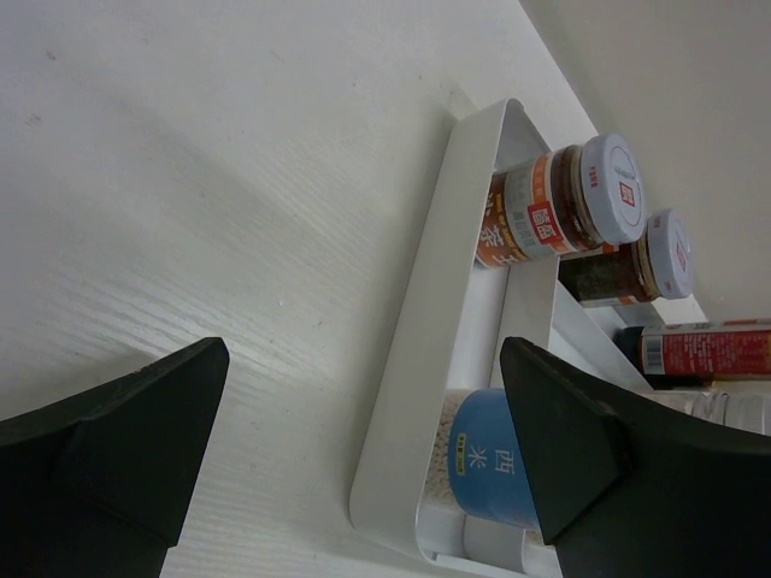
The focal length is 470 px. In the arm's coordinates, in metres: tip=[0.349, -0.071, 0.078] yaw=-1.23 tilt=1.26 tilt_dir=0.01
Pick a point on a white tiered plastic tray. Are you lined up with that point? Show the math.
White tiered plastic tray: at (461, 307)
Spot straight below the gripper: (253, 362)
Gap right in the picture ≈ 0.082 m
Gap up in the picture ≈ 0.028 m
Picture right, in the arm's axes = (cos(yaw), sin(yaw)) = (cos(-1.23), sin(-1.23)) = (0.334, -0.942)
Picture up, in the arm's axes = (-sin(yaw), cos(yaw)) = (0.942, 0.334)
Move = gap right × picture right + gap up × picture up = 0.082 × (0.334, -0.942) + 0.028 × (0.942, 0.334) = (0.054, -0.068) m
New position = tip + move = (0.349, -0.071) + (0.054, -0.068) = (0.403, -0.139) m
Distance to move = √(0.054² + (-0.068)²) = 0.087 m
Lined up (within 0.02 m)? 0.087 ≥ 0.02, so no
